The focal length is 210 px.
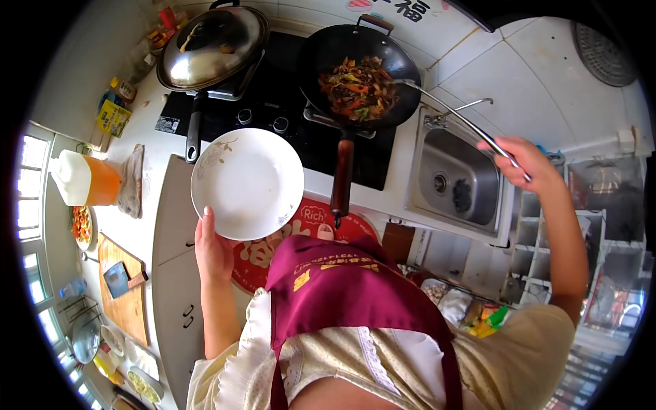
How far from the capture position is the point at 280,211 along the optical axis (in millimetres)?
350

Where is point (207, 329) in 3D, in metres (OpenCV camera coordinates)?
(-0.243, 0.230, 0.275)

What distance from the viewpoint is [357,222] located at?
140.4cm

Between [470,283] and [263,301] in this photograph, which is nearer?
[263,301]

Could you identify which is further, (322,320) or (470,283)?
(470,283)

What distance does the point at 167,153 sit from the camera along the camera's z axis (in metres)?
0.447

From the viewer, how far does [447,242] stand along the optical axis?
4.835 ft

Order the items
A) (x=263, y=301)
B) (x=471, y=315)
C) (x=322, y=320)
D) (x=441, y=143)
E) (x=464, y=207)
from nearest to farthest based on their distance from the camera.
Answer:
(x=322, y=320), (x=263, y=301), (x=471, y=315), (x=464, y=207), (x=441, y=143)

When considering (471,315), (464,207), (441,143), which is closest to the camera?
(471,315)

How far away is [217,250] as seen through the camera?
28.4 centimetres

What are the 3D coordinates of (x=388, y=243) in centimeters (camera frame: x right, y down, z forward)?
(33.2, 27.5, 142.0)

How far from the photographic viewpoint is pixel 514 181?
0.244m

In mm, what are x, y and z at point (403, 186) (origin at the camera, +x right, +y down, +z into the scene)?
(189, -51, 615)

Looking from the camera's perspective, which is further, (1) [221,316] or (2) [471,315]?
(2) [471,315]

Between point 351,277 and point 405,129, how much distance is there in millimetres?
522

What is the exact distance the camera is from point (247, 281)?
1.223 metres

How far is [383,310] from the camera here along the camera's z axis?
0.736 ft

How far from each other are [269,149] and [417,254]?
1.398 metres

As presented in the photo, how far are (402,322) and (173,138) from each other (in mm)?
696

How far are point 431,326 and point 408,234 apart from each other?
1.342 meters

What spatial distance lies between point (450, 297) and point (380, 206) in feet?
2.289

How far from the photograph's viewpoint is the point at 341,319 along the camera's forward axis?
9.17 inches

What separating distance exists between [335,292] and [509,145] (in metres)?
0.341
